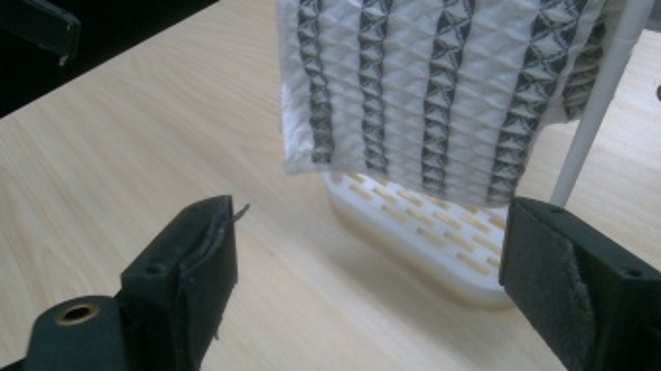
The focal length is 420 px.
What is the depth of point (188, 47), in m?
0.520
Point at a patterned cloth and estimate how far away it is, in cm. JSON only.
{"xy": [443, 53], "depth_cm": 16.8}
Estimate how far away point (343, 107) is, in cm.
22.8
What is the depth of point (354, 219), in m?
0.300
